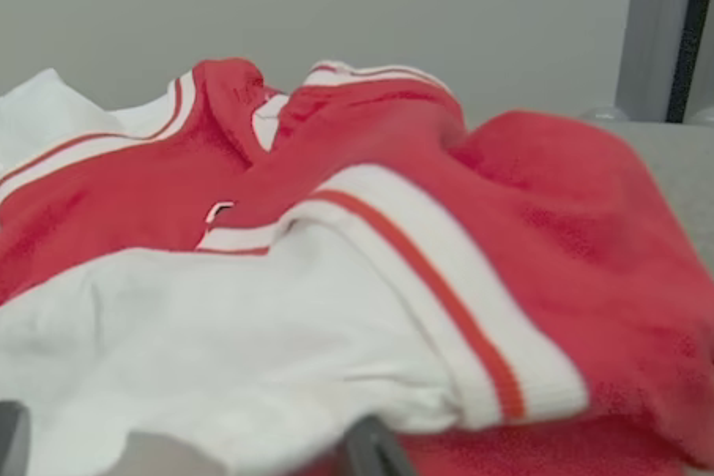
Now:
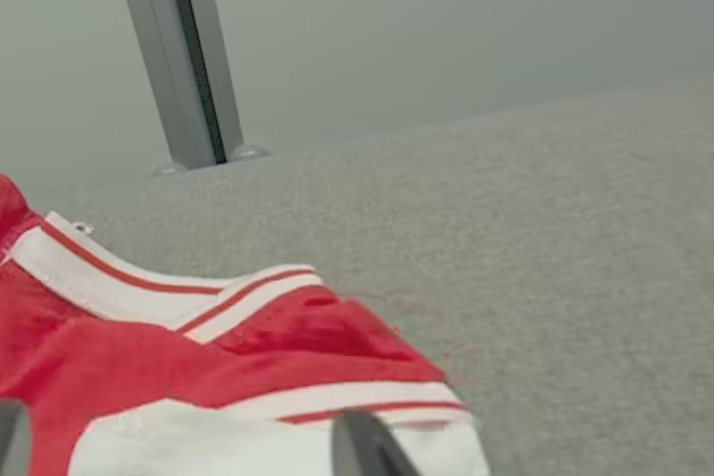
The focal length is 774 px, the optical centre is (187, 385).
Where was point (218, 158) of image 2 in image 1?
[671, 116]
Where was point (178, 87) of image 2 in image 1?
[662, 28]
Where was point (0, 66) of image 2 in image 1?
out of view
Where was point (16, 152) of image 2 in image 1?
[431, 59]
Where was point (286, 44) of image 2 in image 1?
out of view
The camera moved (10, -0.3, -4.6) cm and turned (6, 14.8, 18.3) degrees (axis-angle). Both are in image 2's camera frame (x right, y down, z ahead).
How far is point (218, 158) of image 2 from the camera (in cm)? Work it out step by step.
Match in image 1: (671, 116)
Lens distortion: too large to triangulate
Estimated depth ≈ 66.7 cm
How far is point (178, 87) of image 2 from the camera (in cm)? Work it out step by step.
Match in image 1: (662, 28)
Lens distortion: too large to triangulate
Estimated depth ≈ 62.2 cm
